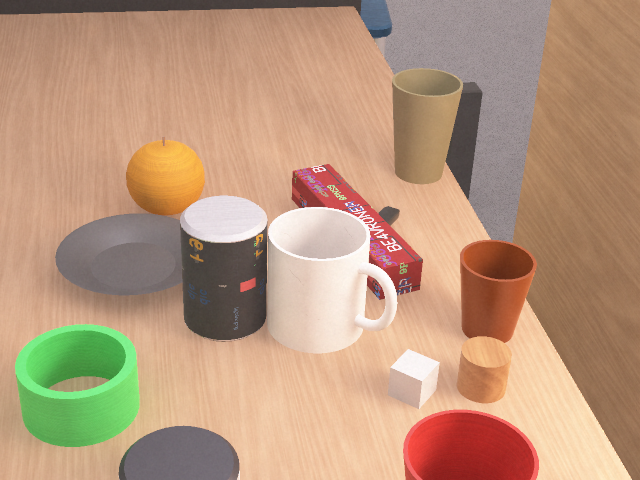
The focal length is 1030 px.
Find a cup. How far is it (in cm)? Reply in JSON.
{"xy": [423, 122], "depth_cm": 111.0}
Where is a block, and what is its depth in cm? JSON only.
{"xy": [413, 378], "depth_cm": 82.6}
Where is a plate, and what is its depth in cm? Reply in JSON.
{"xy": [123, 254], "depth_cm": 100.8}
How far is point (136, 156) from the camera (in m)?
1.05
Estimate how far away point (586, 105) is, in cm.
161.9
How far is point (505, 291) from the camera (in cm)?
87.2
